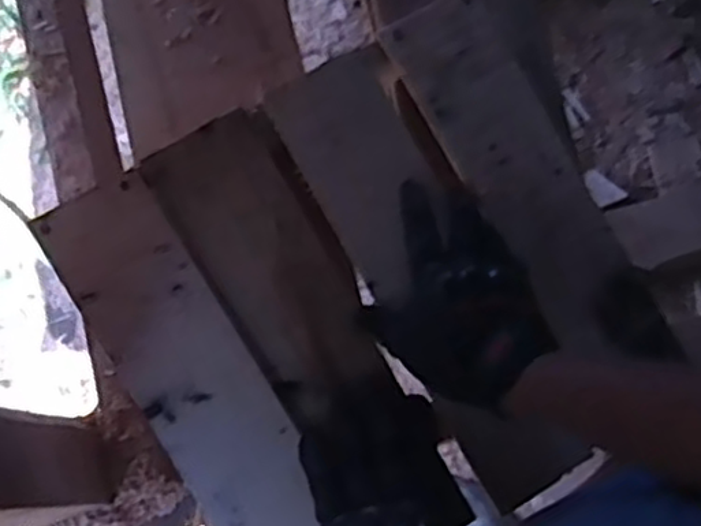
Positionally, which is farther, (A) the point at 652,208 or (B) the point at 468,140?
(A) the point at 652,208

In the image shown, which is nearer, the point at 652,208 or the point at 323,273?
the point at 323,273

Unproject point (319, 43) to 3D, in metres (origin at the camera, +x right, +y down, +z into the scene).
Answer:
(-0.054, -0.403, 1.552)

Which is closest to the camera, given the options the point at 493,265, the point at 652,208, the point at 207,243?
the point at 493,265

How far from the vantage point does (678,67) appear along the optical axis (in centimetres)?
150.3

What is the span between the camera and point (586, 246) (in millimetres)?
674

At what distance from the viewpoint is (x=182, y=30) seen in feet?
2.66

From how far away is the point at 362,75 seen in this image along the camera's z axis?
67.7 centimetres

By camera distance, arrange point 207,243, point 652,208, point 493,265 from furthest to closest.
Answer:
point 652,208 > point 207,243 > point 493,265

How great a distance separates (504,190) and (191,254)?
0.834ft

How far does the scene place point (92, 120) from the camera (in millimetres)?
836

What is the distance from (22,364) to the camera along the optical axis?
1958 millimetres

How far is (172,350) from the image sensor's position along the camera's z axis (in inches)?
25.71

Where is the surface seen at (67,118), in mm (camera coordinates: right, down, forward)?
(-254, -132, 799)

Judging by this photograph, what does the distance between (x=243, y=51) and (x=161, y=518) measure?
1.405 feet

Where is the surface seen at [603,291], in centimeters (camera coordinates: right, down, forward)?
(20.9, 2.4, 66.8)

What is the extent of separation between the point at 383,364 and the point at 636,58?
1118mm

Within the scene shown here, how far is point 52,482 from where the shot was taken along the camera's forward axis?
61.8 centimetres

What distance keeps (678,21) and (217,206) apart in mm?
1191

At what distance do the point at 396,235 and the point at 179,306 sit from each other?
175mm

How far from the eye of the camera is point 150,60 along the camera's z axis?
0.82m

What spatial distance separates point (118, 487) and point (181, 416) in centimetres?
11.7

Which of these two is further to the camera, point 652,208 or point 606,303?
point 652,208
